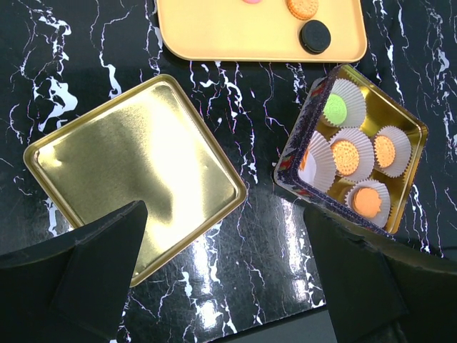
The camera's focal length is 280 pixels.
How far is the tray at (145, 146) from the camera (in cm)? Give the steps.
True span ≈ 17.8 cm
Opposite edges: (71, 224), (204, 124)
Apparent span = √((204 − 71)² + (224 − 124)²) = 166 px
Distance = focal length × true span ÷ apparent span = 280 × 17.8 ÷ 166 = 30.0 cm
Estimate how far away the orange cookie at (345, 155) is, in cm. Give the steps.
True span ≈ 4.8 cm
Opposite edges: (341, 140), (351, 173)
Apparent span = √((351 − 341)² + (173 − 140)²) = 34 px
Distance = focal length × true span ÷ apparent span = 280 × 4.8 ÷ 34 = 39.5 cm
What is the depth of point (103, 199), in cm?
29.5
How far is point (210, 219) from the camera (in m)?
0.329
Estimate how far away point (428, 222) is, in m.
0.447
